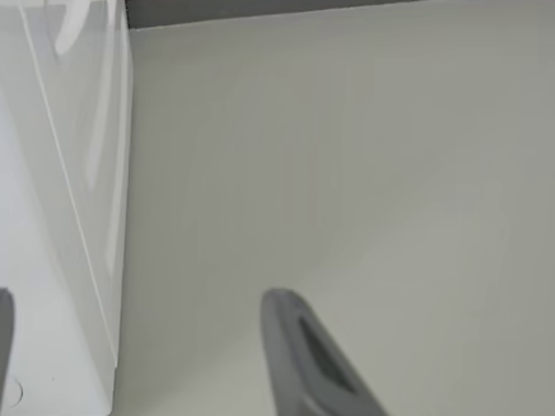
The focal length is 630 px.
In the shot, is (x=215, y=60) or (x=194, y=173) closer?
(x=194, y=173)

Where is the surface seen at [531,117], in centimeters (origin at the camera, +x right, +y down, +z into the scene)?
(26.2, -9.4, 75.7)

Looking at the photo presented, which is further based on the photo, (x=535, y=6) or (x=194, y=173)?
(x=535, y=6)

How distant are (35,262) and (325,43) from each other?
621mm

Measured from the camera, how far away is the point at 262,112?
757 millimetres

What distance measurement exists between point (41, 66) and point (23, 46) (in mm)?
31

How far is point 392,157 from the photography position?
0.71m

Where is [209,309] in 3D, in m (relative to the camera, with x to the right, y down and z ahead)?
(-0.061, 0.090, 0.562)

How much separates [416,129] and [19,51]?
1.775ft

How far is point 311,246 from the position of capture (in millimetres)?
620

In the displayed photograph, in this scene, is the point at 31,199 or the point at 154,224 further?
the point at 154,224

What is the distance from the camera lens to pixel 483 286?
0.60 meters

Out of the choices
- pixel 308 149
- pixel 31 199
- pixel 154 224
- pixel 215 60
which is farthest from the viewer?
pixel 215 60

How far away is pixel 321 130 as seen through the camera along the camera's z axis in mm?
738

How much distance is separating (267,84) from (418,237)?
0.28 meters

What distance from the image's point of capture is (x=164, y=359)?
523mm

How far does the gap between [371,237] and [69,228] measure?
350 mm

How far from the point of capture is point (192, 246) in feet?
2.01

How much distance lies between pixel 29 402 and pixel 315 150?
16.34 inches

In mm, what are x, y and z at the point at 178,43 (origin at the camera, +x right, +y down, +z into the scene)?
(-135, -222, 859)

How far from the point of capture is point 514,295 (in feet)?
1.94

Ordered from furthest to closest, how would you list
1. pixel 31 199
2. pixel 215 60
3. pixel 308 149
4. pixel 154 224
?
pixel 215 60 → pixel 308 149 → pixel 154 224 → pixel 31 199

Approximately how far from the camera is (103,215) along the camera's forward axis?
0.47 m
